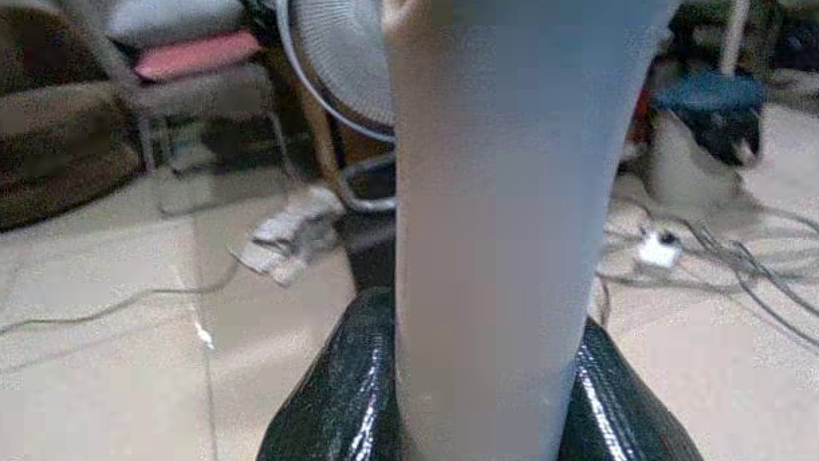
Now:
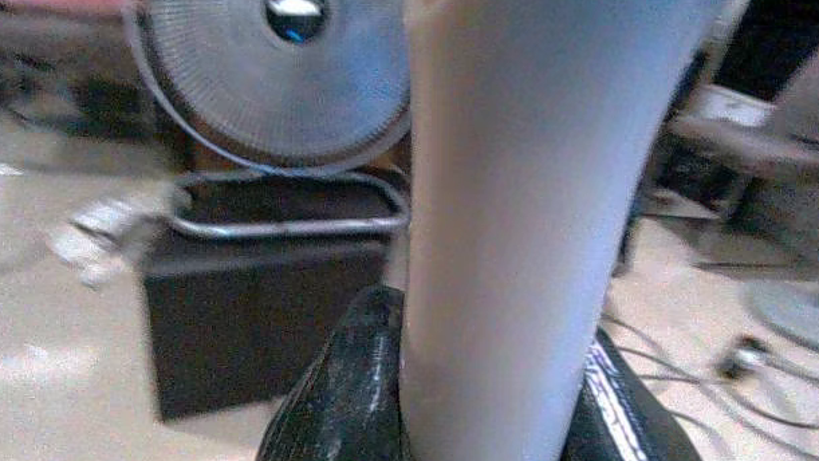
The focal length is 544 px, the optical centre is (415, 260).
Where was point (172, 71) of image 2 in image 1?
[329, 84]
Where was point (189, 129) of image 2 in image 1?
[354, 125]
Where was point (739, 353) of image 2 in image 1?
out of view
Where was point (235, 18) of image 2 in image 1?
[366, 23]
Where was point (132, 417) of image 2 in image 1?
hidden
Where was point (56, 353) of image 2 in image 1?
[281, 339]
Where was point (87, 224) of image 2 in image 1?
[266, 237]
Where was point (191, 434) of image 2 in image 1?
hidden
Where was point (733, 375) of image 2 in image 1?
out of view
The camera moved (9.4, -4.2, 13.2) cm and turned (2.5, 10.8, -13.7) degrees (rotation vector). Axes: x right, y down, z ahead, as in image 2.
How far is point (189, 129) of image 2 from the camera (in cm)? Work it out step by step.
In image 1: (354, 125)
Lens distortion: small
Without the rotation = (354, 125) rotated by (-2.5, -10.8, 13.7) degrees = (281, 122)
Shift in x = 281 - 189 = 92 px
Pixels from centre = 281 - 415 = -134 px
Depth = (focal length * move right - pixels from centre * move ahead) / shift = (544 * 9.4 - (-134) * 13.2) / 92 = (5113.6 - (-1768.8)) / 92 = 6882.4 / 92 = 74.8 cm
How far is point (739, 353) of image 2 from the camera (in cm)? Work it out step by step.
In image 1: out of view, so can't triangulate
Depth by eye: about 125.4 cm
